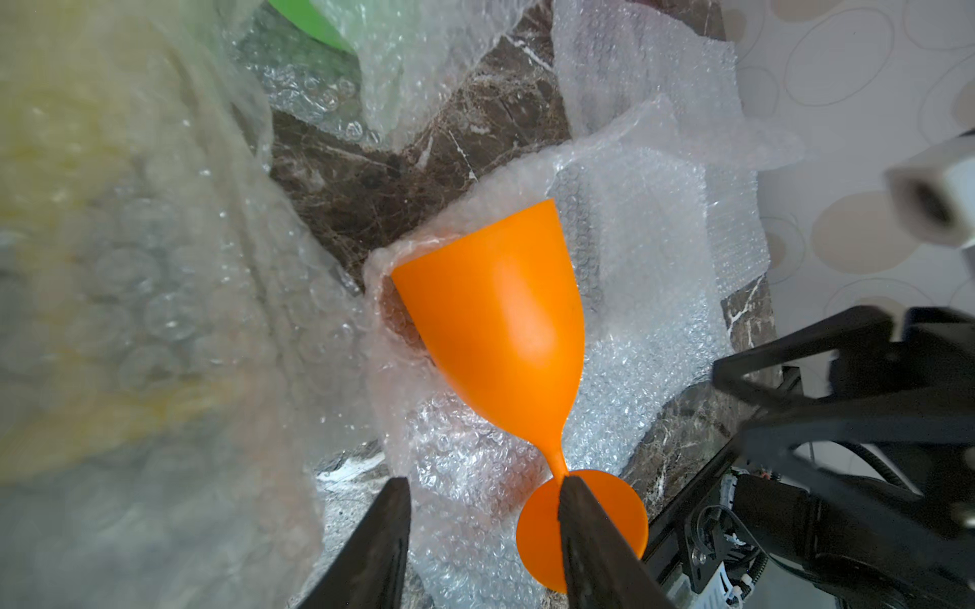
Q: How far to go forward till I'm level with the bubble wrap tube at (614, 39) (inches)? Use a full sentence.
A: The remaining forward travel before the fingers are even with the bubble wrap tube at (614, 39) is 13.2 inches.
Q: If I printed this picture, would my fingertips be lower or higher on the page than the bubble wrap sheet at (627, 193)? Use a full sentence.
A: The fingertips are lower in the picture.
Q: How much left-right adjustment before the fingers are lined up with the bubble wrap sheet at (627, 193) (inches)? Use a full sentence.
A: The arm's lateral step to align the jaws with the bubble wrap sheet at (627, 193) is 5.3 inches to the right.
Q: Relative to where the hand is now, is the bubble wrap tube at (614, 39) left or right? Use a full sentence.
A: The side of the gripper that the bubble wrap tube at (614, 39) is on is the right.
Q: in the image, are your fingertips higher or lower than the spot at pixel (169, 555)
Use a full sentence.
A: In the image, the fingertips appear higher than the spot at pixel (169, 555).
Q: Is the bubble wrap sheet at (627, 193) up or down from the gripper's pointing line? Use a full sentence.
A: In gripper coordinates, pointing straight at the bubble wrap sheet at (627, 193) requires the gripper to move up.
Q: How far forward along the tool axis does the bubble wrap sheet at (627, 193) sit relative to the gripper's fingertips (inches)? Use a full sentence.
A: The bubble wrap sheet at (627, 193) lies ahead of the gripper tips, along the gripper axis, by 10.3 inches.
